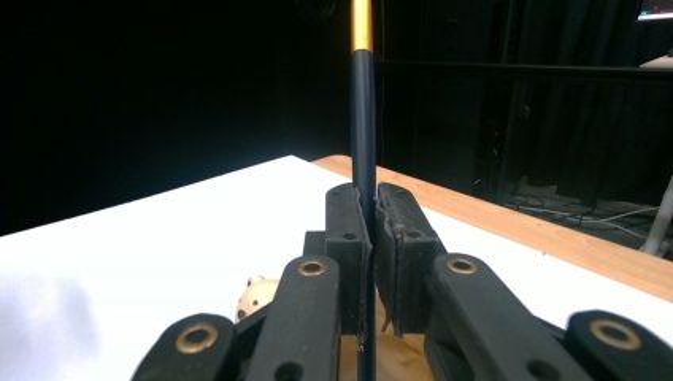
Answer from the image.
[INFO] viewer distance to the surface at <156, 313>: 25.5 cm
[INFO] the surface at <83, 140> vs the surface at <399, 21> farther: The surface at <399, 21>
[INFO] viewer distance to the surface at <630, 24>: 138.0 cm
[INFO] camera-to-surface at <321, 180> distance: 48.2 cm
